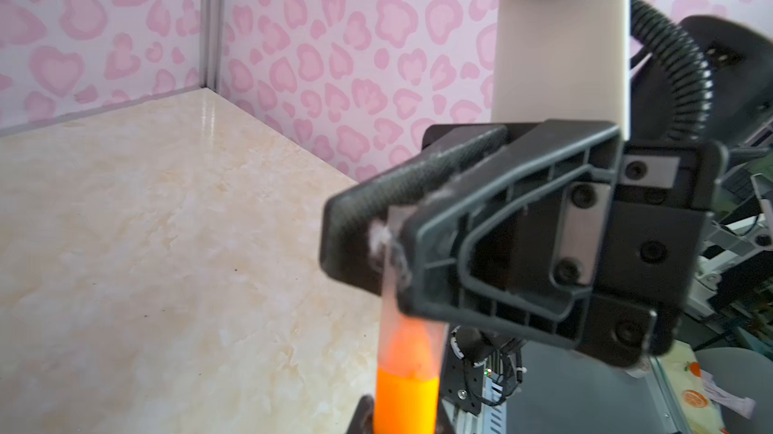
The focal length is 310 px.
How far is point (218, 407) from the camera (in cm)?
34.0
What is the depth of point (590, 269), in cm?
9.4
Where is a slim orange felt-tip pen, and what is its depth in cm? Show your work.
Location: (410, 421)
Endpoints: (376, 381), (438, 385)
Span in pixels = sqrt((438 - 376)**2 + (385 - 381)**2) = 62 px
Real span ~ 1.5 cm
Depth = focal length * real span / span in pixels = 310 * 1.5 / 62 = 7.5 cm
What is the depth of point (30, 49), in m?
0.450
